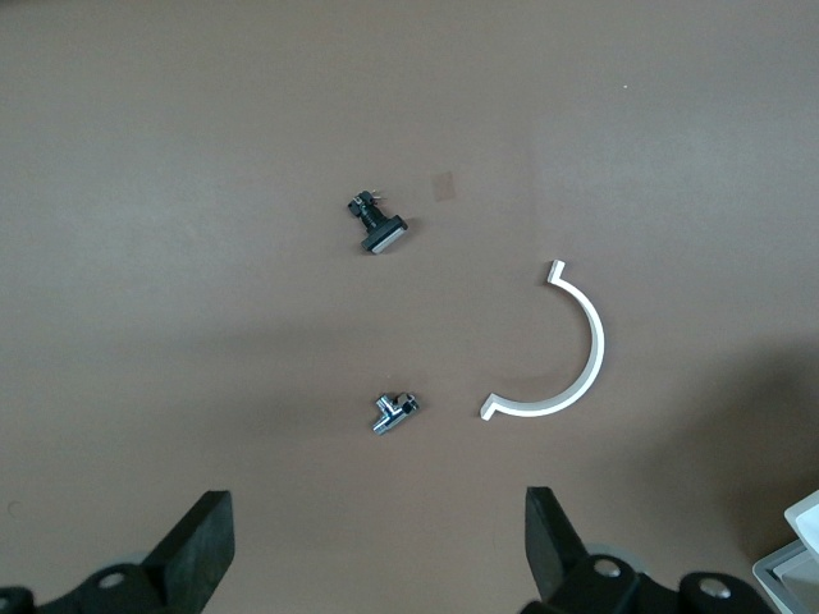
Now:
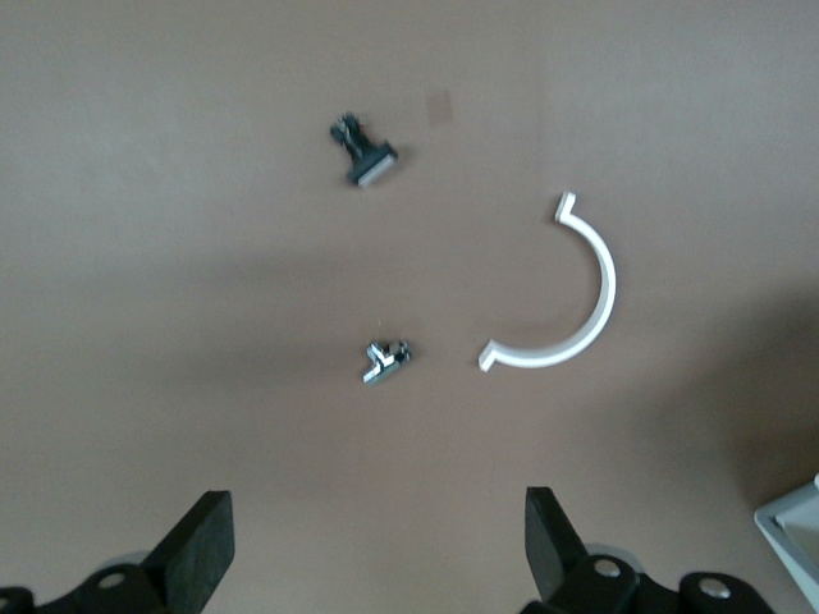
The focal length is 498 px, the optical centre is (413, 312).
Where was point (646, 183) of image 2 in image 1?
[628, 251]
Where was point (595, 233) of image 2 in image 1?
[584, 295]
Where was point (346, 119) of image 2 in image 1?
[362, 195]
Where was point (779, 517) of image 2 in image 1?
[777, 569]
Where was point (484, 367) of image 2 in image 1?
[485, 418]
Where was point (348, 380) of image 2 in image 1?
[358, 430]
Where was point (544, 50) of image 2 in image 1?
[533, 139]
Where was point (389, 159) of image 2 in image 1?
[400, 230]
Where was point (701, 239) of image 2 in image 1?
[680, 301]
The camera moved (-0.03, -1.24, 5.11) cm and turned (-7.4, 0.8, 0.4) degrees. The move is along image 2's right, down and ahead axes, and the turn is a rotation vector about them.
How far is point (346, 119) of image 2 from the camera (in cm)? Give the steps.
Same point in image 1: (362, 195)
Lens distortion: small
Without the rotation = (362, 195) rotated by (7.4, -0.8, -0.4) degrees = (352, 125)
Shift in x = 352 - 346 = 6 px, too small to triangulate
Estimated depth ≈ 46.3 cm
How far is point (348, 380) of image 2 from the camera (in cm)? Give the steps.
Same point in image 1: (358, 430)
Lens distortion: small
Without the rotation = (358, 430) rotated by (7.4, -0.8, -0.4) degrees = (353, 364)
Shift in y = 364 - 380 = -16 px
Pixels from centre = 364 - 312 = 52 px
Depth = (focal length · move down - pixels from centre · move ahead) / shift = (498 · (-1.24) - 52 · 5.11) / (-16) = (-617.52 - 265.72) / (-16) = -883.24 / (-16) = 55.2 cm
